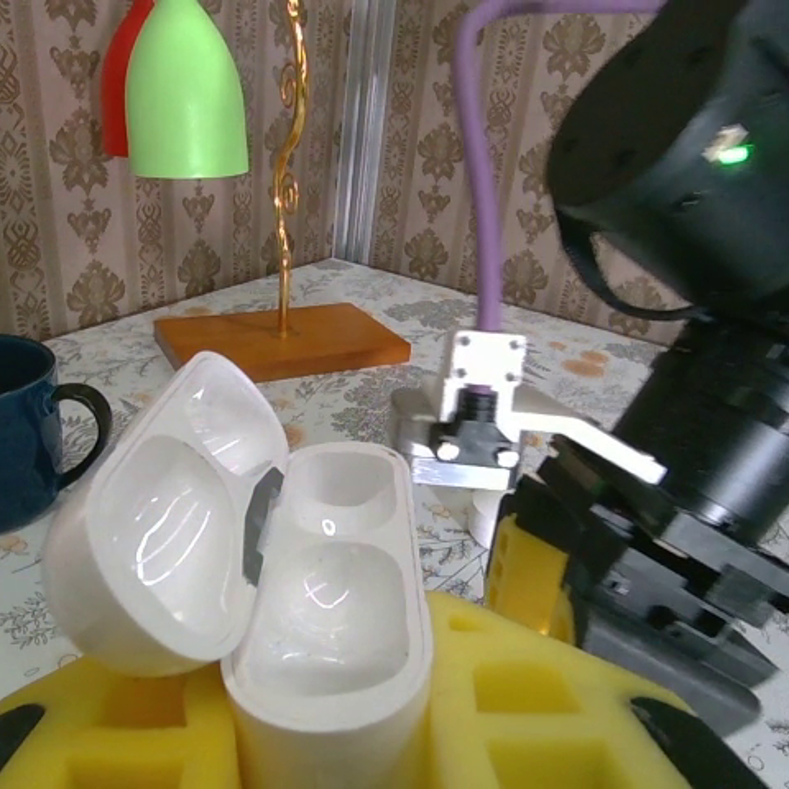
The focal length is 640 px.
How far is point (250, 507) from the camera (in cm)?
8.0
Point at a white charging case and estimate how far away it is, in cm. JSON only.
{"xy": [334, 650], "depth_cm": 6.6}
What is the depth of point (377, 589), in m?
0.072
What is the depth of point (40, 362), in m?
0.363
